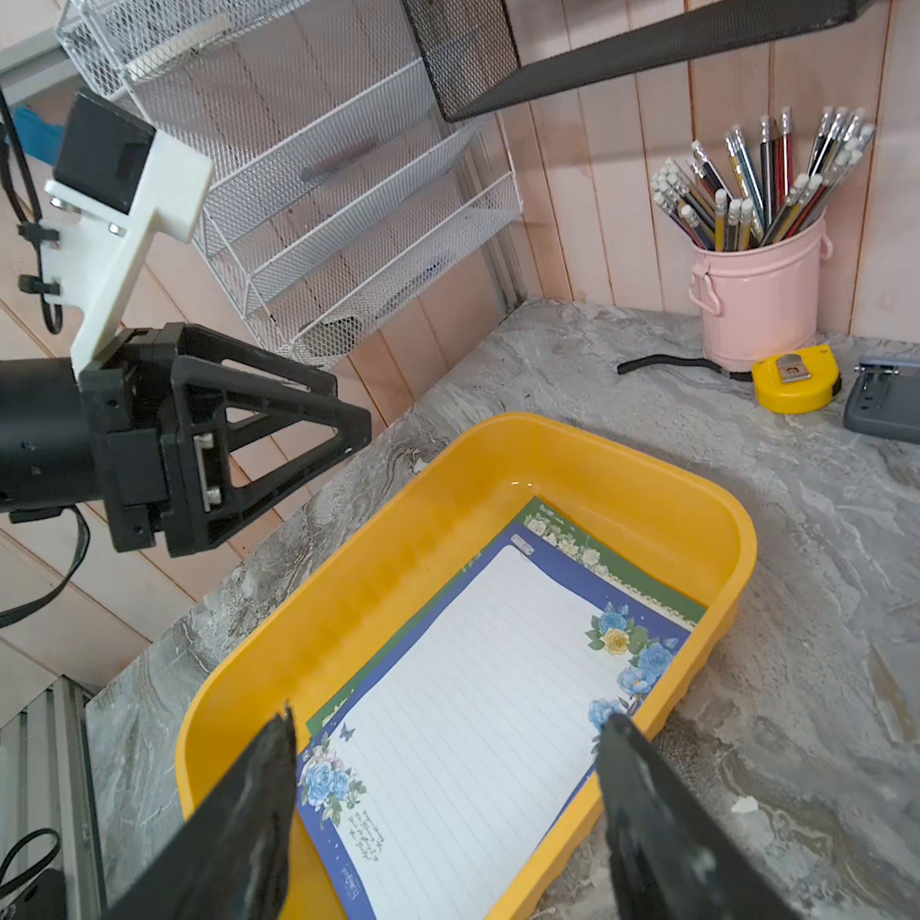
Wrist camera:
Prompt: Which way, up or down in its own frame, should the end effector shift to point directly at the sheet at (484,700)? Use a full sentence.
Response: To aim directly at the sheet at (484,700), the end effector must shift, in its own frame, down.

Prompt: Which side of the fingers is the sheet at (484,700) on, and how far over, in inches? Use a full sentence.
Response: The lateral offset of the sheet at (484,700) from the gripper fingertips is 0.8 in right.

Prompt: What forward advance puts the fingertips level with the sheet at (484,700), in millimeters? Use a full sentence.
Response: The approach-axis offset between the TCP and the sheet at (484,700) is 180 mm.

